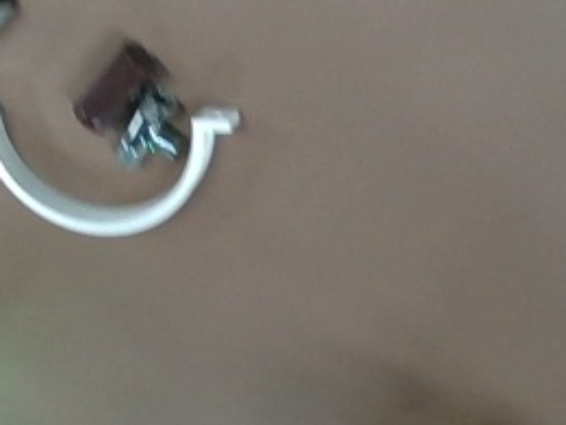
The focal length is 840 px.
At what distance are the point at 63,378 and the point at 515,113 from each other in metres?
0.419

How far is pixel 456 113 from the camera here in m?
0.550

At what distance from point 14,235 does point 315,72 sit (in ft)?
0.880

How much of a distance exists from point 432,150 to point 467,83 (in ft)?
0.172

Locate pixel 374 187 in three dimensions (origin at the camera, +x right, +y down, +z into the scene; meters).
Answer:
(0.064, -0.018, 0.583)

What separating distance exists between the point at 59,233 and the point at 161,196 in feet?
0.295

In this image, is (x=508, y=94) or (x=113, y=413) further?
(x=113, y=413)

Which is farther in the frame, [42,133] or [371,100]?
[42,133]

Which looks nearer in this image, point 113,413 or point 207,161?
point 207,161

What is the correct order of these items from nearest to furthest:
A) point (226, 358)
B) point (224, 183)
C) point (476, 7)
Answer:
point (476, 7), point (224, 183), point (226, 358)

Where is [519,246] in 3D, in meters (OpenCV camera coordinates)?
(0.167, 0.023, 0.585)

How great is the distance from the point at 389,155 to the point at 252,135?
9.5 centimetres

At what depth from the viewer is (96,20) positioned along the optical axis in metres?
0.562

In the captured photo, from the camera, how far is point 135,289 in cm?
65.4

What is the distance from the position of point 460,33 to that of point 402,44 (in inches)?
1.49

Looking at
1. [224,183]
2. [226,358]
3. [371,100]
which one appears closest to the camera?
[371,100]

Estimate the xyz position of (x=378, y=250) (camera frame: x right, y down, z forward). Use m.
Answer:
(0.069, 0.027, 0.605)

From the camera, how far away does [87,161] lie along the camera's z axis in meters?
0.611

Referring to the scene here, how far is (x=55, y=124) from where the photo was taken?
23.72 inches

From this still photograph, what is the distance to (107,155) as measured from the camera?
607 millimetres

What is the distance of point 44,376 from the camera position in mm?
708

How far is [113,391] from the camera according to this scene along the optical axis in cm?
70.3

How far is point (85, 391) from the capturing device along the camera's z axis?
0.708 meters
